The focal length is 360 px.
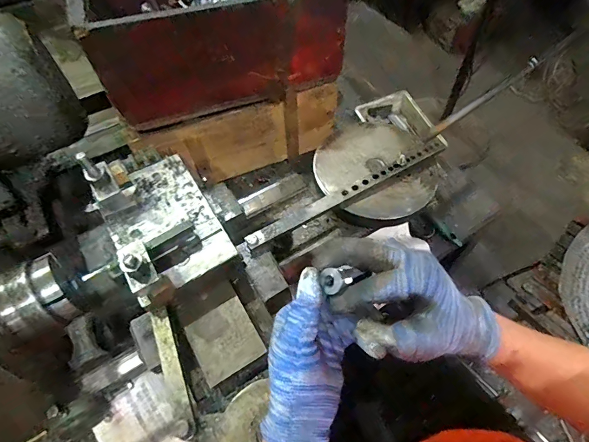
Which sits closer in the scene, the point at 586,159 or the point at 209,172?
the point at 209,172

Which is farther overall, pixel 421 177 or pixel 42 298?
pixel 421 177

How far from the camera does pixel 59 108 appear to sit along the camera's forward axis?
22.32 inches

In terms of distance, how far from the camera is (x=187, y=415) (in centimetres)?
36.7

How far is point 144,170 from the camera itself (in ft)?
1.630

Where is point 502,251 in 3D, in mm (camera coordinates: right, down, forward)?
(946, 140, 1570)

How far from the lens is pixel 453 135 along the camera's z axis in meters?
1.546

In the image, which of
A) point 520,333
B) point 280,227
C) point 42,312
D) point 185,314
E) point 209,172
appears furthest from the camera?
point 209,172

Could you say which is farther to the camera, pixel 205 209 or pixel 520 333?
pixel 205 209

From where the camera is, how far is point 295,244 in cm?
54.0

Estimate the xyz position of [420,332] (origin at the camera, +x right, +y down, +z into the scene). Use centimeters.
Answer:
(9.0, 8.0, 25.2)

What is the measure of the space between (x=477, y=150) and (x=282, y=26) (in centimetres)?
129.8

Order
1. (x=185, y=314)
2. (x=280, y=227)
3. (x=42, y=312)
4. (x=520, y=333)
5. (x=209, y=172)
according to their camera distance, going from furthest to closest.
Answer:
1. (x=209, y=172)
2. (x=280, y=227)
3. (x=185, y=314)
4. (x=42, y=312)
5. (x=520, y=333)

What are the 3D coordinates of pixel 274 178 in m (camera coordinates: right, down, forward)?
(-0.037, -0.084, 0.724)

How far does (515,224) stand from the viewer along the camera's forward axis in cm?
150.1

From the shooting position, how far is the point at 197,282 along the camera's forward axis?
0.438 m

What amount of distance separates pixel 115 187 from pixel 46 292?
0.136 meters

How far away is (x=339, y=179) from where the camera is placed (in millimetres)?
542

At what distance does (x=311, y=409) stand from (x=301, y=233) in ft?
0.992

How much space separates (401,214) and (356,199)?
6.9 centimetres

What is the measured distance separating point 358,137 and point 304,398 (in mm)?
426

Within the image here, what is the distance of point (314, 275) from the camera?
284 millimetres

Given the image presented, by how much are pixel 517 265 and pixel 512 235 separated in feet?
0.466
